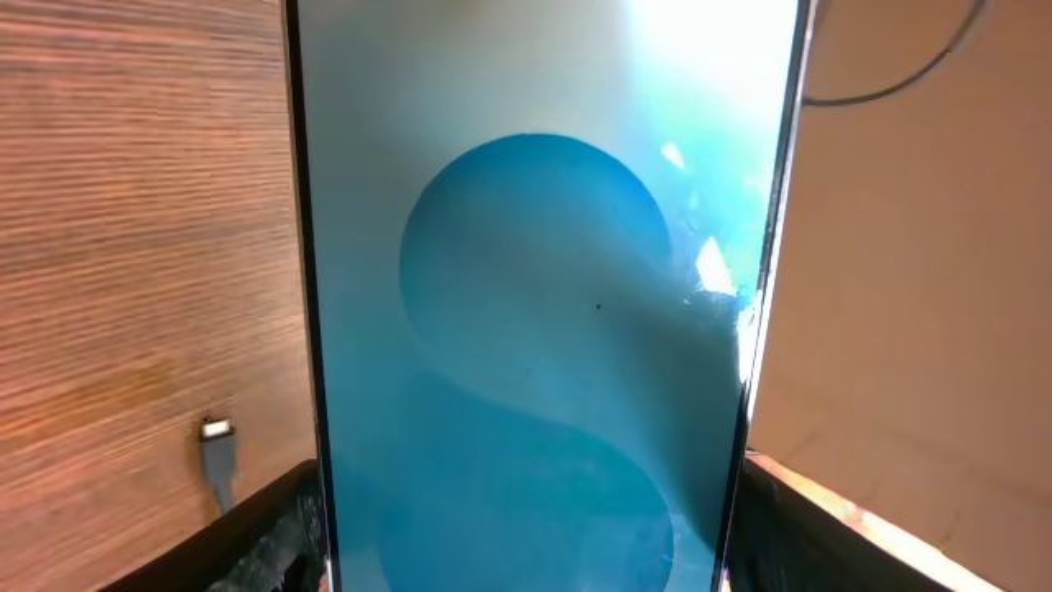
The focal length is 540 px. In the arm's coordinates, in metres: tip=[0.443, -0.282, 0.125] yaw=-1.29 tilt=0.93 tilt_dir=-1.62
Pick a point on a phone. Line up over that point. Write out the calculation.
Phone: at (543, 140)
Where the gripper would land: (521, 486)
Offset right in the picture ≈ 0.018 m
Offset up in the picture ≈ 0.055 m
Picture right, in the arm's axes = (cos(yaw), sin(yaw)) = (cos(-1.29), sin(-1.29)) = (0.277, -0.961)
Picture up, in the arm's axes = (-sin(yaw), cos(yaw)) = (0.961, 0.277)
Move = offset right × picture right + offset up × picture up = 0.018 × (0.277, -0.961) + 0.055 × (0.961, 0.277) = (0.058, -0.002) m
Target = tip + move = (0.443, -0.282) + (0.058, -0.002) = (0.501, -0.284) m
Distance to move = √(0.058² + (-0.002)²) = 0.058 m
Lined up already (within 0.02 m)? 0.058 ≥ 0.02, so no
